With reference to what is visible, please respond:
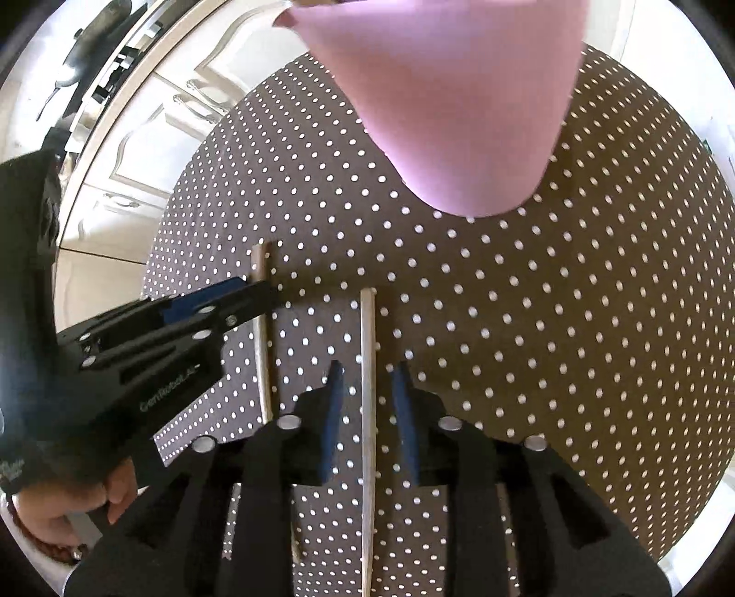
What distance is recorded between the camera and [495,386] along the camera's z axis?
0.358 ft

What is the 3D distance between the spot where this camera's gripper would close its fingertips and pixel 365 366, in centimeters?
0.6

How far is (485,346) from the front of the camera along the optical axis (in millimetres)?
113

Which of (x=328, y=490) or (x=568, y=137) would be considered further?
(x=328, y=490)

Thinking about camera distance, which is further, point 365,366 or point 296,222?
point 296,222

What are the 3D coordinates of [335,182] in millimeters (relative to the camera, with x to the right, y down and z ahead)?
(-18, -66, 149)

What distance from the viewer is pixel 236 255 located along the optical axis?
17.2cm

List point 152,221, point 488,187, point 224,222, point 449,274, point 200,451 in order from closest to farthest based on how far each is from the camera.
point 200,451
point 488,187
point 449,274
point 224,222
point 152,221

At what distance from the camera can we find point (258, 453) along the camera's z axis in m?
0.064

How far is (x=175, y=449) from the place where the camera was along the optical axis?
186 mm

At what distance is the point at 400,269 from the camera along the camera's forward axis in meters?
0.130

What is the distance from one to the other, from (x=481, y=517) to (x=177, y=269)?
0.829 feet

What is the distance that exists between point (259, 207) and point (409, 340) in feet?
0.416

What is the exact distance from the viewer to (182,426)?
183mm

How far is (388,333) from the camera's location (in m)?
0.129

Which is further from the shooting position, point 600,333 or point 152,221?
point 152,221

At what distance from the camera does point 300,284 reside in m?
0.150

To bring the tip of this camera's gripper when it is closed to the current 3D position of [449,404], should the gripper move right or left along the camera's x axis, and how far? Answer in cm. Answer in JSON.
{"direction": "right", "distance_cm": 3.6}

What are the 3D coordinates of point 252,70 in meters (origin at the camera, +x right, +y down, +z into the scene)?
(-0.235, -0.470, 0.401)

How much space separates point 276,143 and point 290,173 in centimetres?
3.5

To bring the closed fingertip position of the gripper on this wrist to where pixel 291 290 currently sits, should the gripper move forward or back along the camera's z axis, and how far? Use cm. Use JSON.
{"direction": "forward", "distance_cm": 2.2}

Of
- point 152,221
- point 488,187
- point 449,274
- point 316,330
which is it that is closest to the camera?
point 488,187

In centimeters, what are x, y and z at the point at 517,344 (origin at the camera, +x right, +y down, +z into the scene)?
(6.4, 1.9, 10.8)

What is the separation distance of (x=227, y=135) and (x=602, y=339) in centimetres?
30.2

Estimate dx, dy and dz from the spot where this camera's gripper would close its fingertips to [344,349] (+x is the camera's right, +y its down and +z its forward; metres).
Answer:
(-0.012, -0.012, 0.007)

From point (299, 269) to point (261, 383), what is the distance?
0.068 metres

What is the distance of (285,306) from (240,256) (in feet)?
0.171
